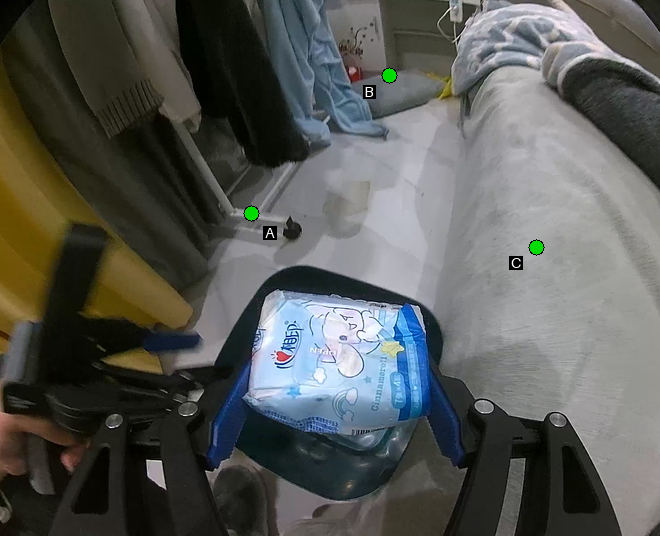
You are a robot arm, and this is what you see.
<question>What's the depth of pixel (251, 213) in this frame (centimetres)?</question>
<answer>Maybe 72.3 cm.</answer>
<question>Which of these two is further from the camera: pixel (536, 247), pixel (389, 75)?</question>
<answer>Pixel (389, 75) is more distant.</answer>
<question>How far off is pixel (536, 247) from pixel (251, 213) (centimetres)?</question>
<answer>approx 69.4 cm</answer>
